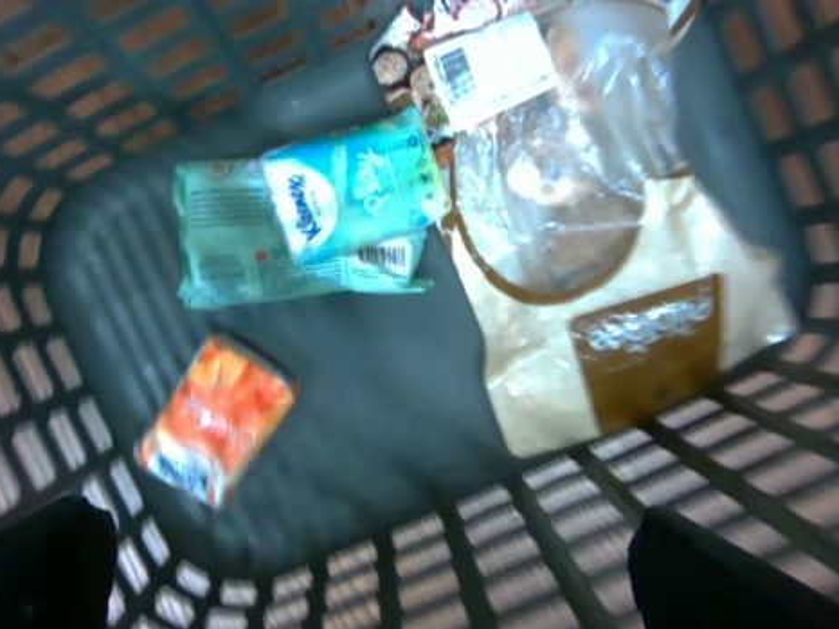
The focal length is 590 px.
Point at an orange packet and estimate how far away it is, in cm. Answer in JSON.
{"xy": [233, 397], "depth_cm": 28.9}
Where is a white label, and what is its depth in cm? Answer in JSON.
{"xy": [490, 69], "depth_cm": 26.3}
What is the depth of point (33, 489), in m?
0.243
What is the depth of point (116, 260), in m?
0.312
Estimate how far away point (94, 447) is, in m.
0.288
